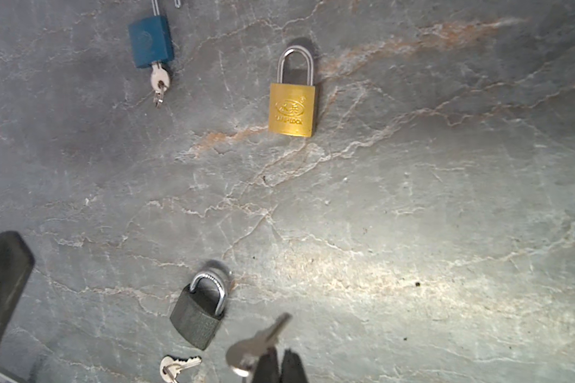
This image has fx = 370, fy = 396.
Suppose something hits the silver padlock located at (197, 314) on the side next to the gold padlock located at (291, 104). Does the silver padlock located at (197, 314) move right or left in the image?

left

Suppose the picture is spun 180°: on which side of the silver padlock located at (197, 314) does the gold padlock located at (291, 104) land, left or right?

left

